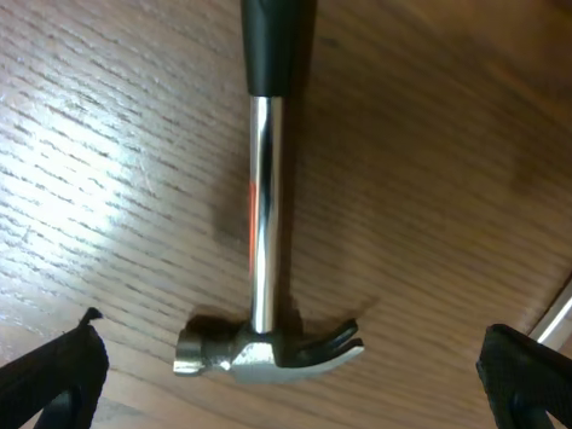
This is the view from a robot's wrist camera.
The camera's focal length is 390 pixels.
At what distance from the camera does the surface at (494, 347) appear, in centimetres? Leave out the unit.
8.7
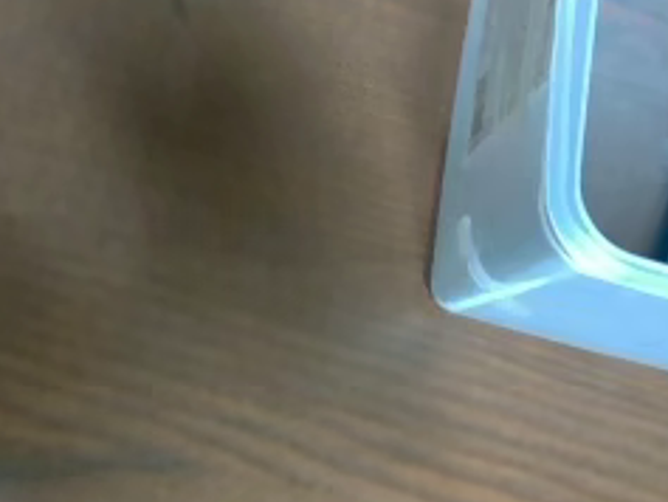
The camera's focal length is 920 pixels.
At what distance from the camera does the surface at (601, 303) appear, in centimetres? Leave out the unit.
26.2
